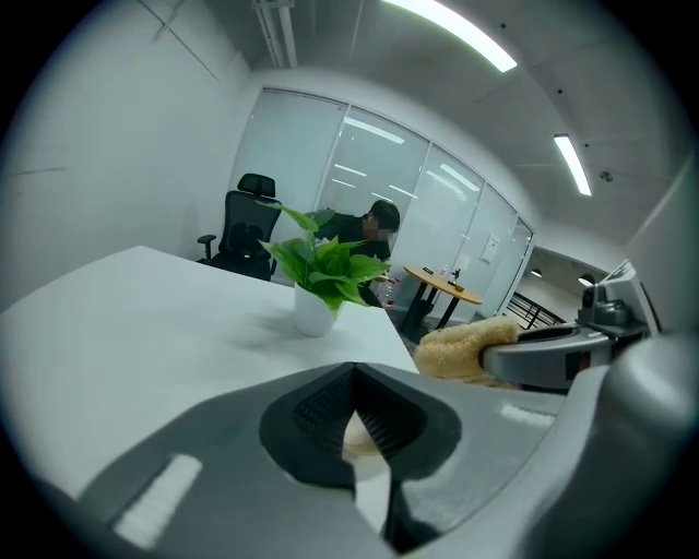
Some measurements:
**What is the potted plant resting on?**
The potted plant is on the white table.

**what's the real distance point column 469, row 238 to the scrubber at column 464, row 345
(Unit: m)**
Around 2.703 meters.

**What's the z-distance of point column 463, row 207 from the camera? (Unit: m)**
Around 1.960 meters.

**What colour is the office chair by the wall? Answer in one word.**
Black

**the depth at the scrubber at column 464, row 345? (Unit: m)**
Around 0.120 meters.

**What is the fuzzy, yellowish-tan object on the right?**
It looks like a fluffy sponge or duster held by another gripper.

